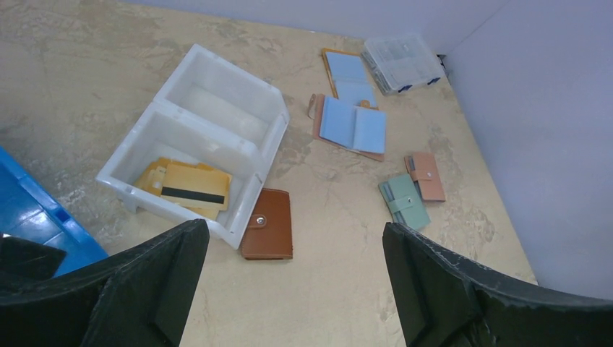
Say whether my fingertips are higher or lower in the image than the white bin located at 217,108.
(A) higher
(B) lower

B

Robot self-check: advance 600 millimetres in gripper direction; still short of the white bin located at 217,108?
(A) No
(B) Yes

A

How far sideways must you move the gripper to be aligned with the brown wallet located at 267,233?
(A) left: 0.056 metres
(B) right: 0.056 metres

A

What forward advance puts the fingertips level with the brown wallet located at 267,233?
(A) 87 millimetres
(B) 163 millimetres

B

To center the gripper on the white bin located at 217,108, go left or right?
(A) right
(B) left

B

